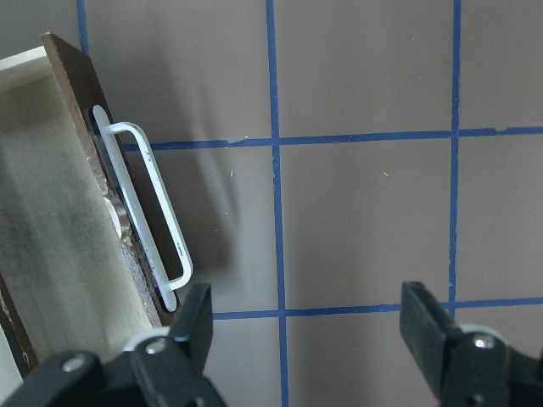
What is the lateral distance, with direction, from the gripper tips to the long white bar handle at pixel column 108, row 131? Answer: 17.1 cm left
How far left/right must the TCP travel to sit in line with the drawer at pixel column 78, row 286? Answer: 22.5 cm left
What is the depth gap between the gripper fingertips and the long white bar handle at pixel column 108, row 131, along the approach direction only? Answer: roughly 21.5 cm
